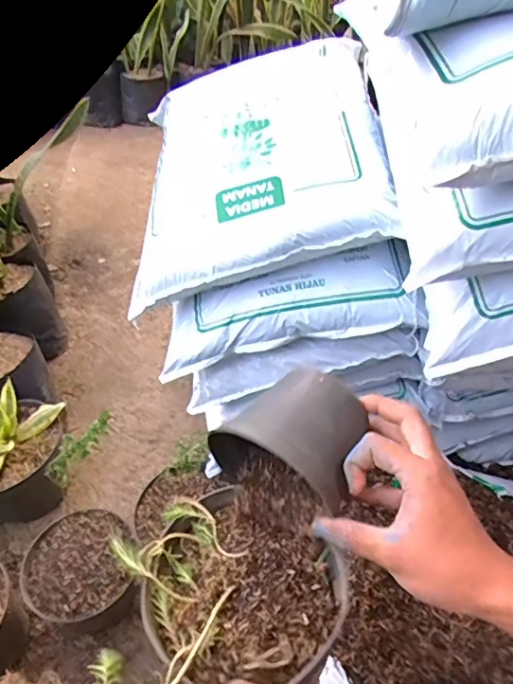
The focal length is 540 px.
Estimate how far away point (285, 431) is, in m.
0.404
